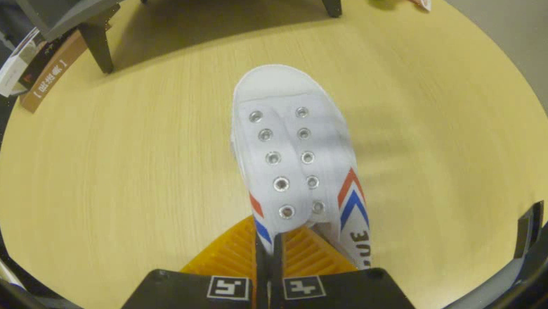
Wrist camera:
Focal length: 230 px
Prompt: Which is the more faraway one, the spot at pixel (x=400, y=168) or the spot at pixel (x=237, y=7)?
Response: The farther one is the spot at pixel (x=237, y=7).

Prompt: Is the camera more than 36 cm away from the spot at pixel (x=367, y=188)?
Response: no

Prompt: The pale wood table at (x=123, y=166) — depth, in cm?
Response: 20.3 cm, roughly.

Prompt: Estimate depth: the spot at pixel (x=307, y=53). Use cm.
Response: The depth is 23.0 cm.

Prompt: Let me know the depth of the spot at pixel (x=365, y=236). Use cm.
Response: 13.1 cm or so.

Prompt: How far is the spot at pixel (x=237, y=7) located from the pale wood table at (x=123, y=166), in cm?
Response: They're about 29.9 cm apart.

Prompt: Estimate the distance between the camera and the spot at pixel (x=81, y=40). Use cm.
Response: The depth is 28.3 cm.

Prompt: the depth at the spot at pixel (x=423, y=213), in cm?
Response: Its depth is about 16.2 cm.

